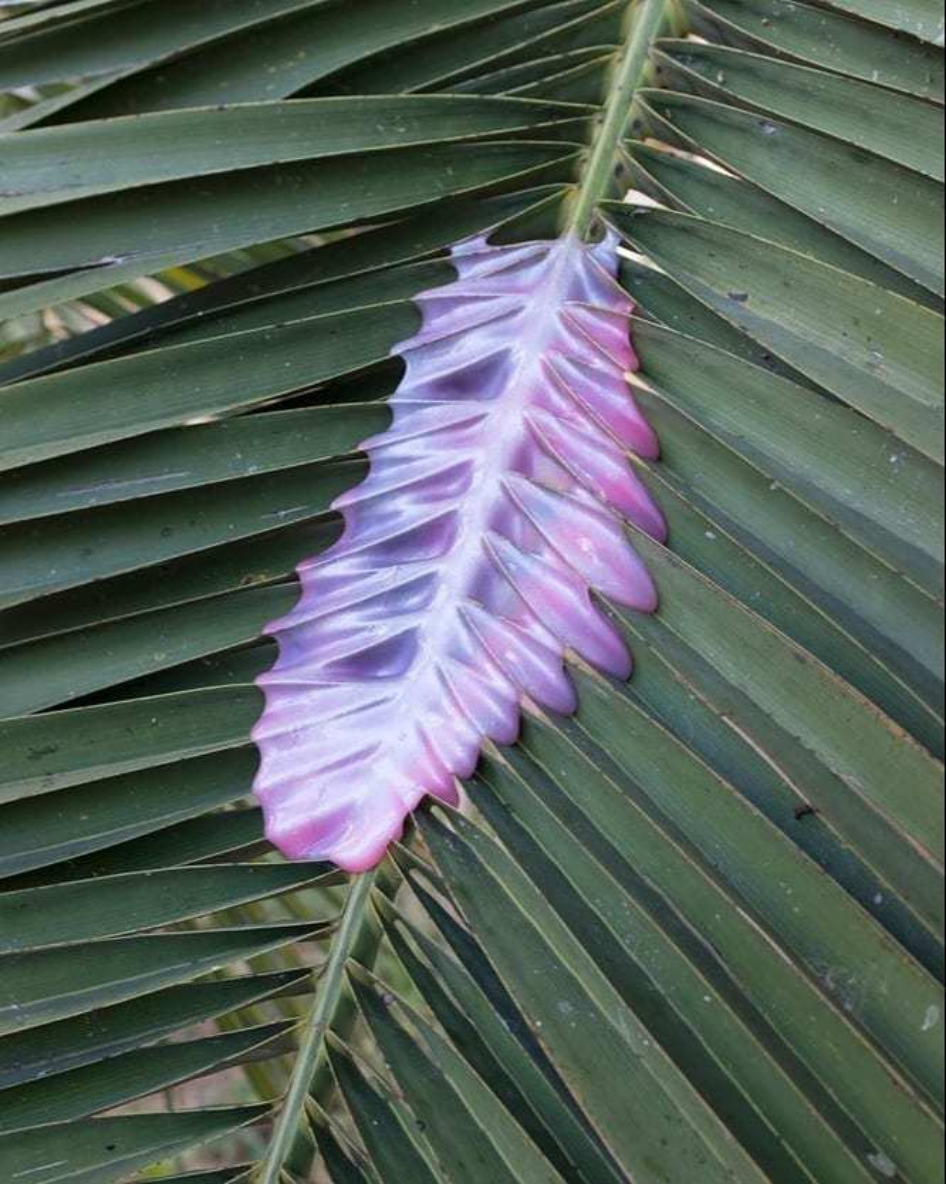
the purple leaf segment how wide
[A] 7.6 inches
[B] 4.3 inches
B
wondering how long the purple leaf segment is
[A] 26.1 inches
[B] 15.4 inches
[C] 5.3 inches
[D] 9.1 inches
D
